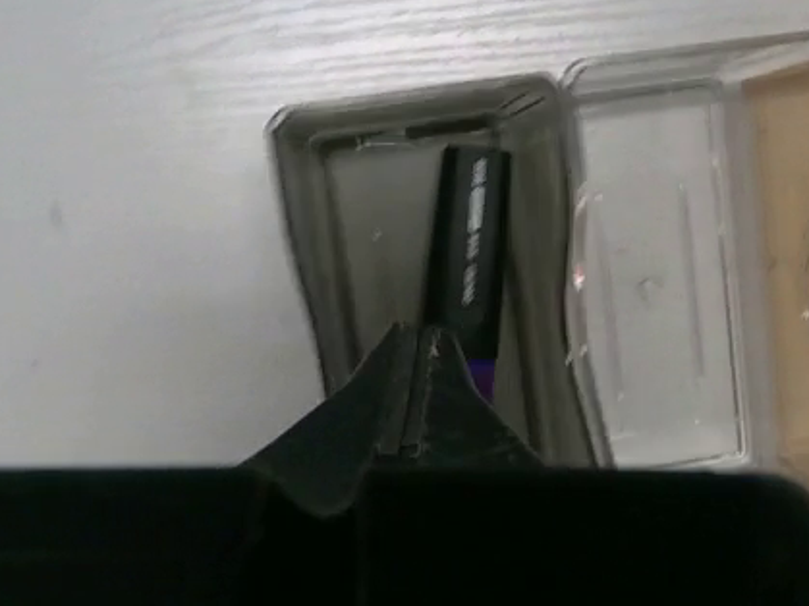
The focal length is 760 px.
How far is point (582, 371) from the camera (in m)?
0.285
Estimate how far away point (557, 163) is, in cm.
27.5
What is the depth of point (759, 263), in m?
0.286
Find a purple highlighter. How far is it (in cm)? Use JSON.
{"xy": [474, 182], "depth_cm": 26.0}
